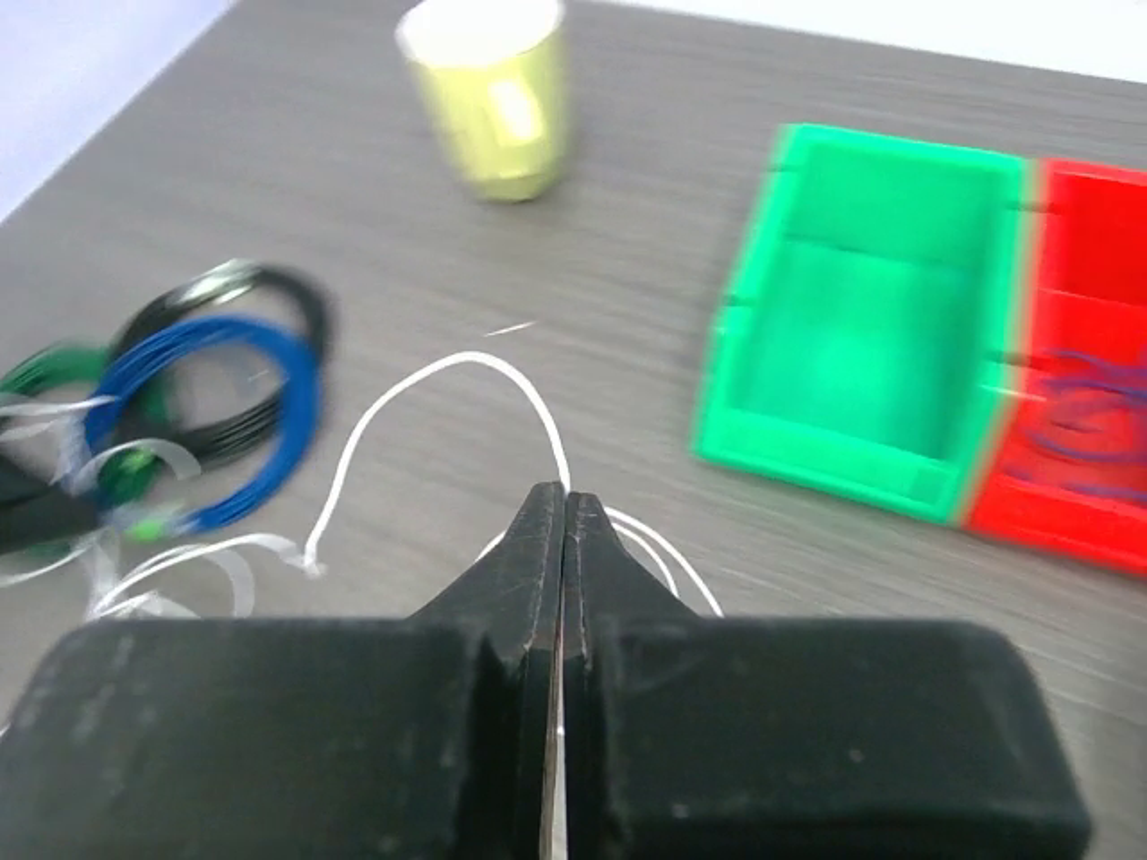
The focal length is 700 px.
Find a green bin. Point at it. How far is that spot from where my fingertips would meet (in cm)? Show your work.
Where the fingertips would meet: pixel (562, 513), depth ≈ 14.9 cm
Green bin: pixel (861, 341), depth ≈ 39.0 cm
Forward = object depth - fingertip depth = 39.0 - 14.9 = 24.1 cm
Right of the fingertips ≈ 16.1 cm
Down from the fingertips ≈ -6.7 cm
Total distance = sqrt(forward^2 + right^2 + down^2) = sqrt(24.1^2 + 16.1^2 + (-6.7)^2) = 29.7 cm
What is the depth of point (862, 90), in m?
0.488
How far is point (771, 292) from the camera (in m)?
0.398
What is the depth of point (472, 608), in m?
0.085
